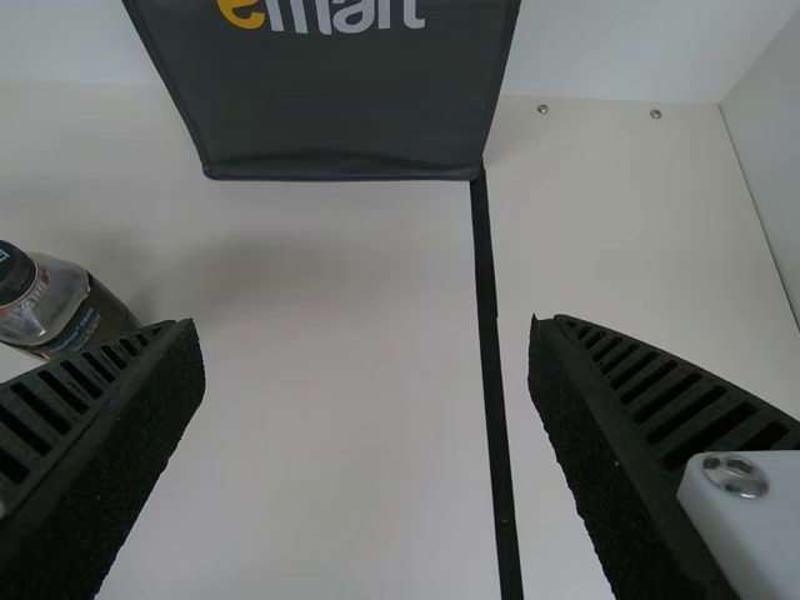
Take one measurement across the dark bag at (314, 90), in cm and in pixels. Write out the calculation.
True size ~ 28.8 cm
Edges: (169, 90), (498, 90)
Apparent size = 498 - 169 = 329 px
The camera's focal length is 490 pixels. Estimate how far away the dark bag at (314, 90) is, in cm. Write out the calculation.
Depth = focal length * true size / apparent size = 490 * 28.8 / 329 = 42.9 cm
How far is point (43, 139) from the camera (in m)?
0.537
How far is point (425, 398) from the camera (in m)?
0.437
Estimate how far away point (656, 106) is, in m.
0.603
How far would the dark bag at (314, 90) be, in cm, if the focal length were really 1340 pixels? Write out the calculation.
Depth = focal length * true size / apparent size = 1340 * 28.8 / 329 = 117.3 cm
